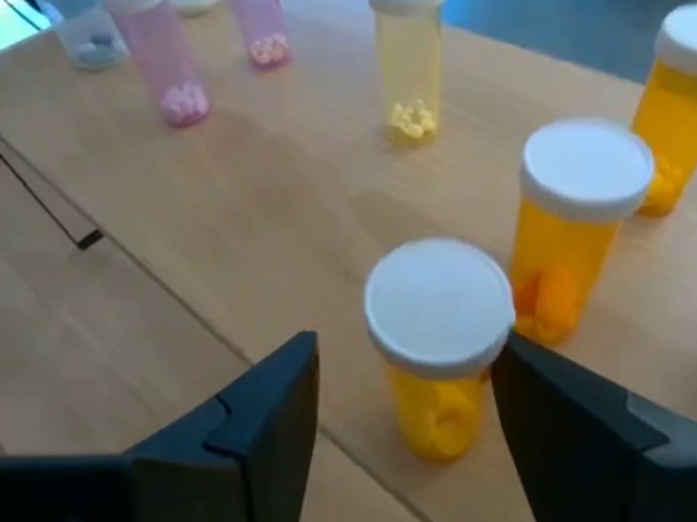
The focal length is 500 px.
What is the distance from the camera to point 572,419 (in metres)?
0.07

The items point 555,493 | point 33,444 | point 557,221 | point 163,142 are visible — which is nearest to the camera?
point 555,493

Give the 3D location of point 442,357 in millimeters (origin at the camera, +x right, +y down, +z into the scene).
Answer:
(16, 16, 83)

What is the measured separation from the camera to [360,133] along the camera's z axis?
22.0 cm

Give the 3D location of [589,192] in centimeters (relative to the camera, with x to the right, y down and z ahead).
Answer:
(5.0, -1.4, 10.2)

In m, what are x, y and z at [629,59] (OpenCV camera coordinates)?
(1.070, -0.767, 1.862)

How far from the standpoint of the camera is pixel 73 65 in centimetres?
29.1

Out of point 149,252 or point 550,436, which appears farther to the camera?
point 149,252

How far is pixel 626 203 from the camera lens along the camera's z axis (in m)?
0.10

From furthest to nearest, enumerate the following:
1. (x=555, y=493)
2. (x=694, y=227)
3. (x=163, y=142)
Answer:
(x=163, y=142) > (x=694, y=227) > (x=555, y=493)

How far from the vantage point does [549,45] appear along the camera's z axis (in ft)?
6.51

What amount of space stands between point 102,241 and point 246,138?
246 millimetres

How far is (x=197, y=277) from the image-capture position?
0.591ft

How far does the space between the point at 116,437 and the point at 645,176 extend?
31.3 cm

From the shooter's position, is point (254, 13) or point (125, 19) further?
point (254, 13)

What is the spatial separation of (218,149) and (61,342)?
0.728 feet

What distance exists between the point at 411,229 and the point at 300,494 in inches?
4.49

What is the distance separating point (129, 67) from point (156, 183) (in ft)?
0.36

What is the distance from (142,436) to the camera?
0.30 metres

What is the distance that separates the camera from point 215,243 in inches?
7.44

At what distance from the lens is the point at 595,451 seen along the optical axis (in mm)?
66

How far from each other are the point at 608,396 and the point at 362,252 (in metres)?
0.11
